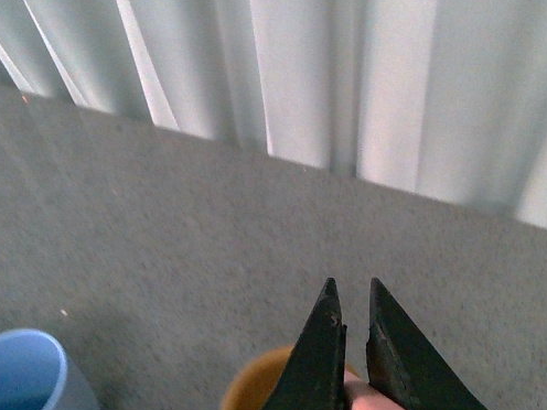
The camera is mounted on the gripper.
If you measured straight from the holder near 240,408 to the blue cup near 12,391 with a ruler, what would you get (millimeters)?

190 mm

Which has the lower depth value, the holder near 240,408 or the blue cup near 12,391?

the holder

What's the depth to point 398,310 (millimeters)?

84 mm

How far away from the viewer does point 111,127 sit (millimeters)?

665 mm

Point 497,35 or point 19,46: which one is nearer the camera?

point 497,35

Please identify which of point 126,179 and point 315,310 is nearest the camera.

point 315,310

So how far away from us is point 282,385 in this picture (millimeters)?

68 mm

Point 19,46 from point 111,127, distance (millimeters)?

177 mm

